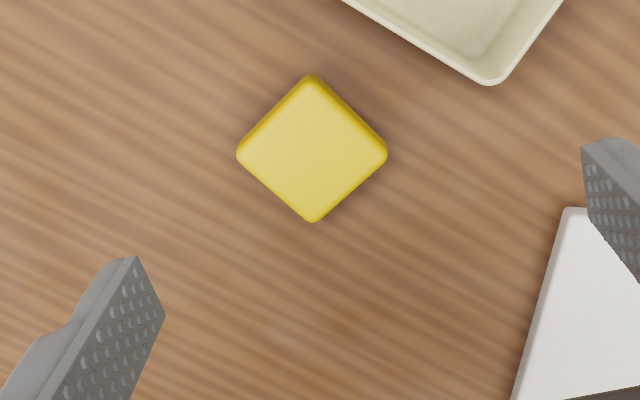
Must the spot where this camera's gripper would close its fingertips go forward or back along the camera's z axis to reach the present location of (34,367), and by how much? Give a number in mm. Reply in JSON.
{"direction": "back", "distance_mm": 32}

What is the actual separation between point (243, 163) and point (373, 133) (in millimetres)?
69

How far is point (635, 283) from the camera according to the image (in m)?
0.35

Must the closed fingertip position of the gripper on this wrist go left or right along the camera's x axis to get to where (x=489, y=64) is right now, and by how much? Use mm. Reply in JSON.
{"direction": "right", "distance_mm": 71}

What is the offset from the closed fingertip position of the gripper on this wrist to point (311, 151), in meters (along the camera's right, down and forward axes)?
(-0.013, -0.034, 0.159)

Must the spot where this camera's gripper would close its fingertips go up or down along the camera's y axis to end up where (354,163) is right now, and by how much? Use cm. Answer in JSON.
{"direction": "up", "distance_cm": 2.8}

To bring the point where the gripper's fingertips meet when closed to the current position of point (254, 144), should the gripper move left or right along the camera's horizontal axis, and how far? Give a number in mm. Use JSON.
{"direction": "left", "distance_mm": 42}

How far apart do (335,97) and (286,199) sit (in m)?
0.06

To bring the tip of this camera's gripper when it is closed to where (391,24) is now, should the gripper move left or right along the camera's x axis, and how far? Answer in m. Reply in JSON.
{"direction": "right", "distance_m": 0.022}

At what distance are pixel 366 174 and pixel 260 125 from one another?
60mm

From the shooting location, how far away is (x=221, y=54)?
31.3 centimetres

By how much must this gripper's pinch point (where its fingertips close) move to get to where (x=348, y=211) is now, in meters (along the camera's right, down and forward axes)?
(0.007, -0.002, 0.199)

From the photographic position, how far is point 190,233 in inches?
14.21

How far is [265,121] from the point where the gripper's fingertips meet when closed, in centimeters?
16.9

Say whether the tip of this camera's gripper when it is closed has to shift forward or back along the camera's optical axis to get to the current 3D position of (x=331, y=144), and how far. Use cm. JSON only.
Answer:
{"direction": "forward", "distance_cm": 15.7}

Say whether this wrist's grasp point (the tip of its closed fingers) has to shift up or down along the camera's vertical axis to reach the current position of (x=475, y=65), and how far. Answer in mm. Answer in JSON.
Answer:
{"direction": "up", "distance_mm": 73}

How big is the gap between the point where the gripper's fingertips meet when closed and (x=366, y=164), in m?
0.17

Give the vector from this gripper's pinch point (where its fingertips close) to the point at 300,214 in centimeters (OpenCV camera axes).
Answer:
(-2.0, -0.1, 17.8)

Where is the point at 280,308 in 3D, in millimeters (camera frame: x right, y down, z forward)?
(-25, 68, 384)

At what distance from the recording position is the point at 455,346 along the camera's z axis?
39.4cm
